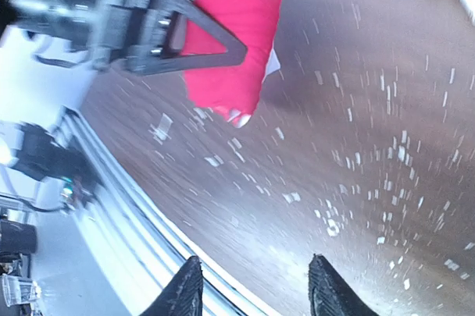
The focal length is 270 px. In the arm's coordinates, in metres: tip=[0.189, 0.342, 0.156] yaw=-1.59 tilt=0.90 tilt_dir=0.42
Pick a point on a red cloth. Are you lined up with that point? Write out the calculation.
Red cloth: pixel (246, 8)
Spot straight below the gripper: (333, 241)
Gap right in the picture ≈ -0.021 m
Gap up in the picture ≈ 0.172 m
Picture right, in the arm's axes = (cos(yaw), sin(yaw)) = (cos(-1.59), sin(-1.59)) = (-0.019, -1.000)
Picture up, in the arm's axes = (-sin(yaw), cos(yaw)) = (1.000, -0.019)
Move = gap right × picture right + gap up × picture up = -0.021 × (-0.019, -1.000) + 0.172 × (1.000, -0.019) = (0.172, 0.018) m
New position = tip + move = (0.189, 0.342) + (0.172, 0.018) = (0.361, 0.360) m
Length of the move = √(0.172² + 0.018²) = 0.173 m
Lined up (within 0.02 m)? 0.173 ≥ 0.02, so no
